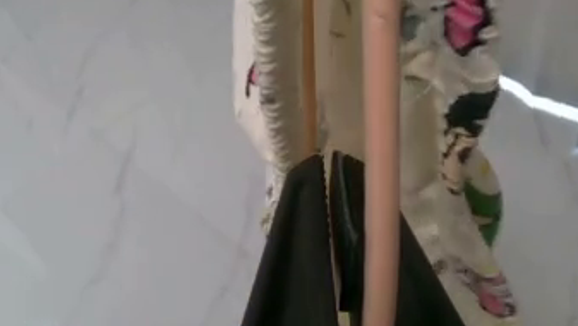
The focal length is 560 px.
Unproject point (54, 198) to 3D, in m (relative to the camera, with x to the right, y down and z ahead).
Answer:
(-0.646, 0.098, 1.511)

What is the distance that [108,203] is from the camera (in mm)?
1479

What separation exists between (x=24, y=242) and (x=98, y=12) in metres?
1.014

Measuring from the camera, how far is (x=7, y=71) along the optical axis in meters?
1.932

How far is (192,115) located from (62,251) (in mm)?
536

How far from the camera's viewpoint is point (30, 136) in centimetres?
169.5

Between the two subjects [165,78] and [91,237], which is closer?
[91,237]

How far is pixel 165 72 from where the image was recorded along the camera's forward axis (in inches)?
70.76

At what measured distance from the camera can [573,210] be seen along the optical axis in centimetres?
126.0

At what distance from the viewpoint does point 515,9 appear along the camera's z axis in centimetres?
143.3

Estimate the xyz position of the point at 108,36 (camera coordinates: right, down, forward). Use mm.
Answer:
(-638, -446, 1976)

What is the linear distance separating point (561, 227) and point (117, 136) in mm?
1211

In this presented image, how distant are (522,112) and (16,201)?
1394 mm

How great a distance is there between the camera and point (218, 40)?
1.868 metres

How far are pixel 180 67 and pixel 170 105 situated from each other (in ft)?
0.560

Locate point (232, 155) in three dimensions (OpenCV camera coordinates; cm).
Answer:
(-15.6, -2.0, 153.2)

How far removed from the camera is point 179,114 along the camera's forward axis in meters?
1.670

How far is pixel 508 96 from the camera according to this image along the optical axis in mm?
1508

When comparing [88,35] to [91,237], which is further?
[88,35]

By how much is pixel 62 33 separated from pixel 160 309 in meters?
1.240
